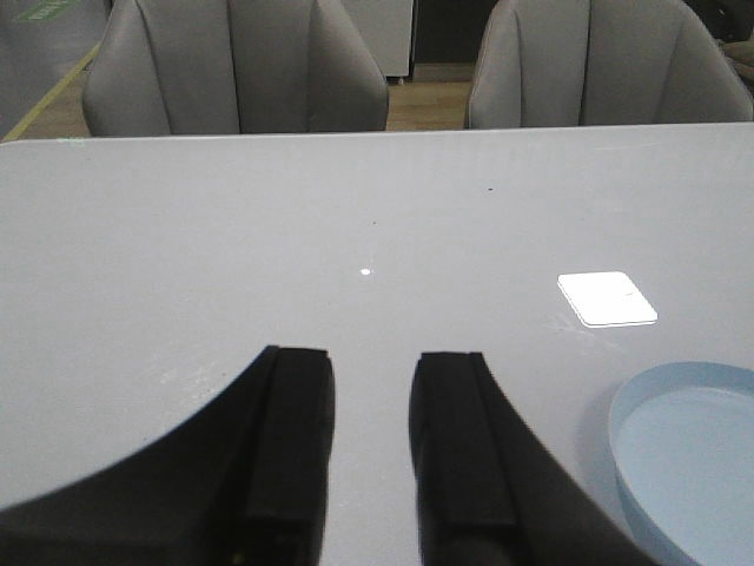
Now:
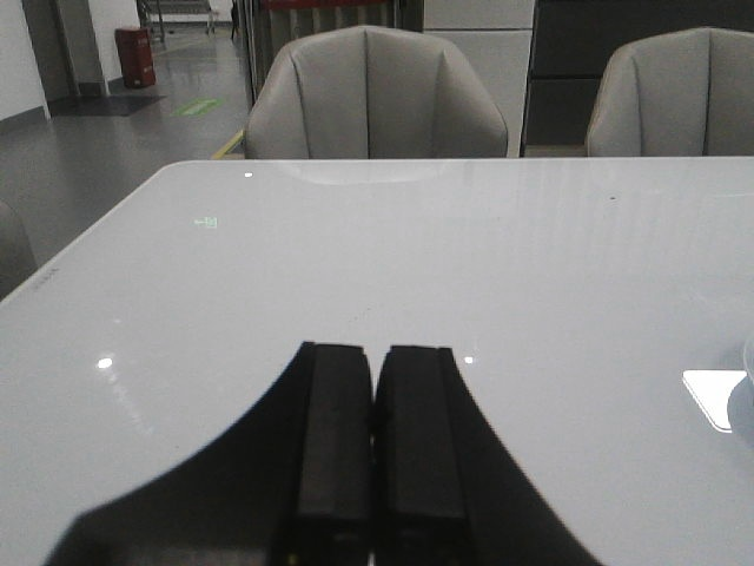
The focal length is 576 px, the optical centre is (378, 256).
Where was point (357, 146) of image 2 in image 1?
[225, 107]
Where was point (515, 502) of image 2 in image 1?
on the gripper
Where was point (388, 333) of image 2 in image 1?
hidden
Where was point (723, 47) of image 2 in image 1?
[604, 0]
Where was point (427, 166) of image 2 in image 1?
[300, 146]
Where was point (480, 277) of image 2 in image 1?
[352, 317]
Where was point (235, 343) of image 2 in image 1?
[63, 449]
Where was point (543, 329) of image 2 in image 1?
hidden
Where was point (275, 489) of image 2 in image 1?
on the gripper
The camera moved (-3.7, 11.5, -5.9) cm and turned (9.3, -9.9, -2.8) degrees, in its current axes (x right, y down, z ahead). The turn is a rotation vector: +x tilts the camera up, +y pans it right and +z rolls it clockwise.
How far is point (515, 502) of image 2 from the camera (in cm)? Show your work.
Match in image 1: it moves with the camera, so can't triangulate
Depth ≈ 7.4 cm
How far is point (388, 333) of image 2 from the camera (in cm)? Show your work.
Match in image 1: hidden, so can't triangulate
Depth ≈ 46.0 cm
